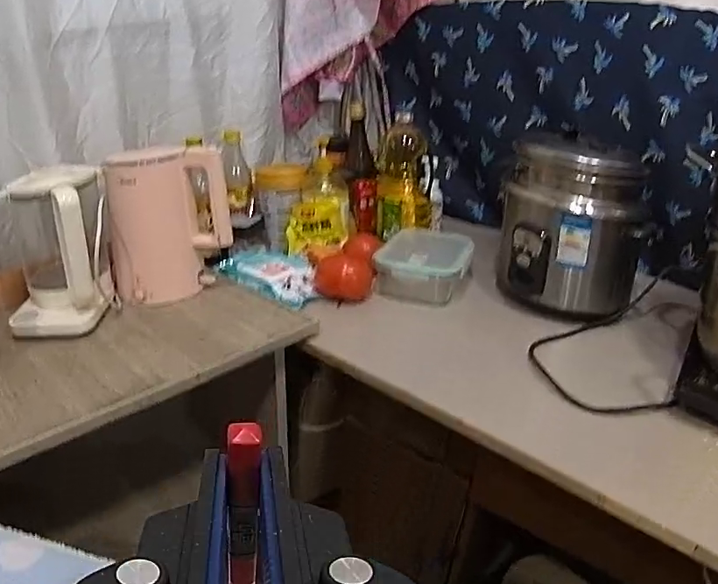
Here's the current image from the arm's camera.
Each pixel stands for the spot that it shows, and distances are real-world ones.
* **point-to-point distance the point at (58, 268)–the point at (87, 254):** 3.9 in.
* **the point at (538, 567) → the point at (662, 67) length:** 36.9 in.
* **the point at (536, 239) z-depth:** 31.6 in.
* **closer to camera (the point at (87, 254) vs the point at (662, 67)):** The point at (87, 254).
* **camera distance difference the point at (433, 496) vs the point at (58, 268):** 4.7 in.
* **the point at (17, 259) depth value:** 30.9 in.
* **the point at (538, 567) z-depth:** 35.4 in.
